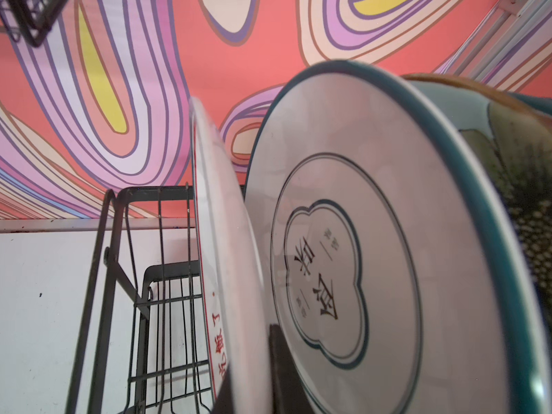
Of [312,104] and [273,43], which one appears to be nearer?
[312,104]

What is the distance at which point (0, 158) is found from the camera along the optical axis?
303mm

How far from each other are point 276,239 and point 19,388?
1.264 feet

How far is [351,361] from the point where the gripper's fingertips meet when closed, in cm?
4.2

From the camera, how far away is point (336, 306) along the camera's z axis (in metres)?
0.118

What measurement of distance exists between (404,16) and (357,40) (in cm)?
5.5

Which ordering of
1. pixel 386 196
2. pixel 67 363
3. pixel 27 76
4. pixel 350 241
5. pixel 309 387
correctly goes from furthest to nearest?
pixel 67 363
pixel 27 76
pixel 309 387
pixel 350 241
pixel 386 196

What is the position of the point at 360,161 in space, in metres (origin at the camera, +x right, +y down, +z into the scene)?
(0.032, -0.016, 0.091)

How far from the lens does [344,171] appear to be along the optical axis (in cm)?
10.2

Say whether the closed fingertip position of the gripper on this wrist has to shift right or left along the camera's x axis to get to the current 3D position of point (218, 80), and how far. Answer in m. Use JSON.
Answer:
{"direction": "left", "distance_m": 0.074}

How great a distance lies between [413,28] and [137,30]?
0.325 metres

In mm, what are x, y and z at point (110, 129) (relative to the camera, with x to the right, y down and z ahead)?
(-237, -102, 313)

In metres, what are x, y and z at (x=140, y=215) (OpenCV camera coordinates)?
(-0.275, 0.016, 0.448)

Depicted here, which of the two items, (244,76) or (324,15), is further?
(244,76)

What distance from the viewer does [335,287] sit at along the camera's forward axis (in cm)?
11.7

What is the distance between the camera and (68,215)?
40.8 cm

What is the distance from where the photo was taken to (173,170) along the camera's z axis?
1.286ft

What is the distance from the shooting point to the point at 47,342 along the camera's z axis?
298mm

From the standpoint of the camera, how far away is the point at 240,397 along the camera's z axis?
60 mm

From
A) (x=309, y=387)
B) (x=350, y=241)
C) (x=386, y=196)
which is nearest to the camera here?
(x=386, y=196)

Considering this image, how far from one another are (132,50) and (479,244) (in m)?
0.335

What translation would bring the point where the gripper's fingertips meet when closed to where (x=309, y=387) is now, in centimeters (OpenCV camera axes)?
(2.1, 4.9, 4.4)

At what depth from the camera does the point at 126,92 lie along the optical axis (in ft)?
0.925

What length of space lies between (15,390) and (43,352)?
0.136ft

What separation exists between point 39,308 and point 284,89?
17.58 inches

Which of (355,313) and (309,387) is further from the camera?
(309,387)

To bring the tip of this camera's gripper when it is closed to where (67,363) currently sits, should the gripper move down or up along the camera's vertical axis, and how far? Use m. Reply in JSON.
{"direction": "down", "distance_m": 0.147}
